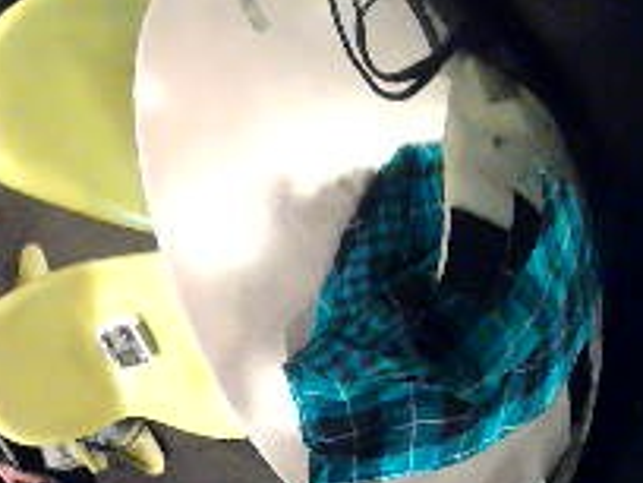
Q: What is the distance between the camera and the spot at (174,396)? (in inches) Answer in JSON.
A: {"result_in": 16.9}
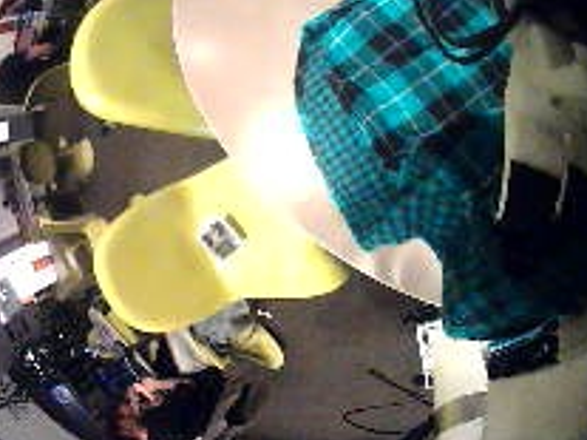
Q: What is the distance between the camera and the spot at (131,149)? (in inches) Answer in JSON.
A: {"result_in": 56.1}
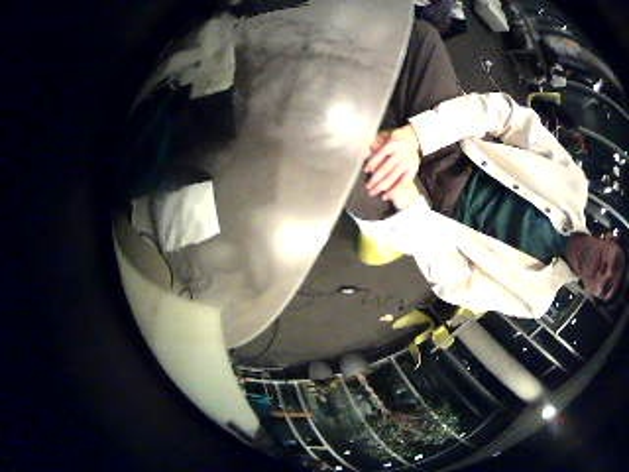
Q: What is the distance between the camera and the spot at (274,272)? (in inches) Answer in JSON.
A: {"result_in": 3.8}
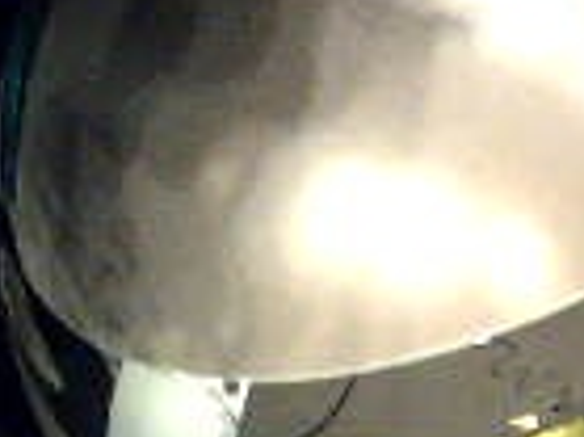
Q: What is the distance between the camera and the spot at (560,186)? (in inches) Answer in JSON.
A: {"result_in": 2.5}
